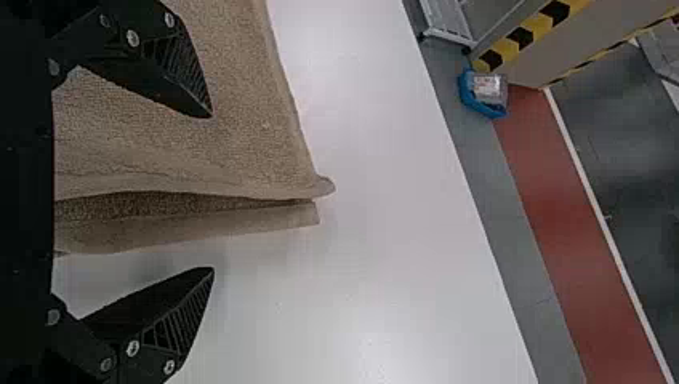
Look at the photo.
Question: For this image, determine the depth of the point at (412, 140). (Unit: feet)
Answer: around 1.1 ft

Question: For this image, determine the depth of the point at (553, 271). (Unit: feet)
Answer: around 6.1 ft

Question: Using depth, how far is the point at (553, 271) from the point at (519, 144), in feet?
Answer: around 2.5 ft

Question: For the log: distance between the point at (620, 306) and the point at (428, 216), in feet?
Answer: around 8.3 ft

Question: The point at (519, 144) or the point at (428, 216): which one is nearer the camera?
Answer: the point at (428, 216)

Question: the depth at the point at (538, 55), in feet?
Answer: around 6.8 ft

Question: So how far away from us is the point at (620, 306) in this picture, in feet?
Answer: around 7.0 ft

